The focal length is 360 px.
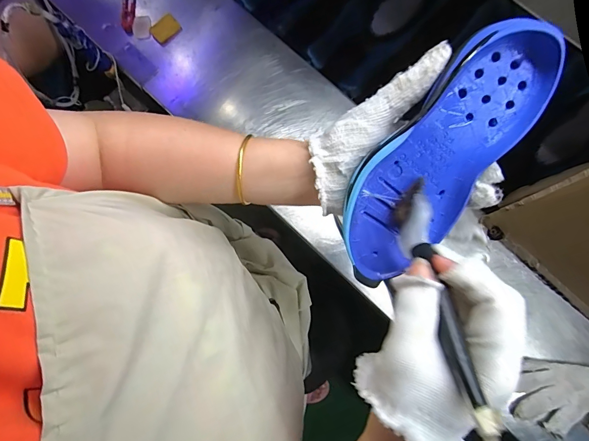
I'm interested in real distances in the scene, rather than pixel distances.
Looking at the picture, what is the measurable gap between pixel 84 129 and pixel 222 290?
167 mm

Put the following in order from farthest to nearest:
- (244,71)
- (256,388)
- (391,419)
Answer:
(244,71)
(256,388)
(391,419)

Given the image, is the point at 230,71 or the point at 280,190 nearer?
the point at 280,190

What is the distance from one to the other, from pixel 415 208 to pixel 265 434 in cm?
18.0

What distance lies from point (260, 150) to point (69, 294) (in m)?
0.178

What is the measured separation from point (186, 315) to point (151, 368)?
38 millimetres

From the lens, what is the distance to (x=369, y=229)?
0.935 ft

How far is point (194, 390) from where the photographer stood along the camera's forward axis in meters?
0.194

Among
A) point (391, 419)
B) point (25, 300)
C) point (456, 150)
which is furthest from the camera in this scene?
point (456, 150)

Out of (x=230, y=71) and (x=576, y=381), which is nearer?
(x=576, y=381)

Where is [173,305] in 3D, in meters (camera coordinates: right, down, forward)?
(-0.069, 0.048, 0.204)

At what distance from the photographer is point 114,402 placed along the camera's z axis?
0.517 feet

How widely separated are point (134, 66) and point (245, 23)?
0.222 meters

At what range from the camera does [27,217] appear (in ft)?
0.560

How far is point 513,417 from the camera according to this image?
539 mm

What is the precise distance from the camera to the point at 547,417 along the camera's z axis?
53.4 cm

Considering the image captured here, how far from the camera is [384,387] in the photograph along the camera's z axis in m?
0.205

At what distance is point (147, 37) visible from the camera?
674 mm

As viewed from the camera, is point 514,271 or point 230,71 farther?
point 230,71

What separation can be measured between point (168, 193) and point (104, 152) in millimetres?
59

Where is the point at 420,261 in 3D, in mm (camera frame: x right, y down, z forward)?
(78, 26, 223)

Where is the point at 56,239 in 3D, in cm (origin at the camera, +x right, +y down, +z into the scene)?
(-11.6, 0.9, 17.5)

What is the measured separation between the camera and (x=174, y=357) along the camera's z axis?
0.629 ft
